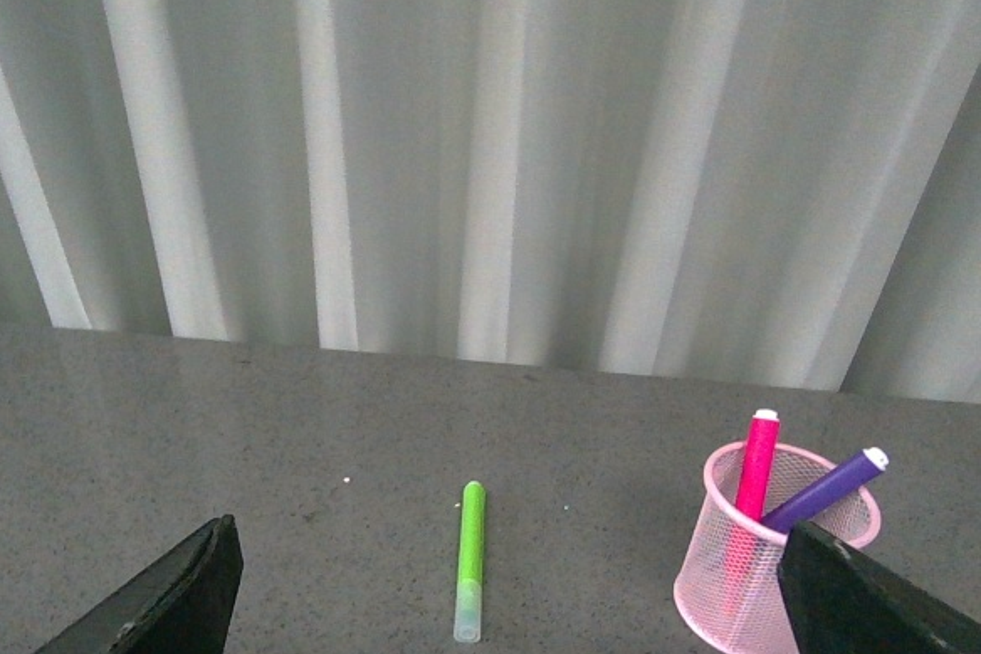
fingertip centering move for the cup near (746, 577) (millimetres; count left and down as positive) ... [-155, 191]
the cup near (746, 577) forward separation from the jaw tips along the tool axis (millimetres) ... 187
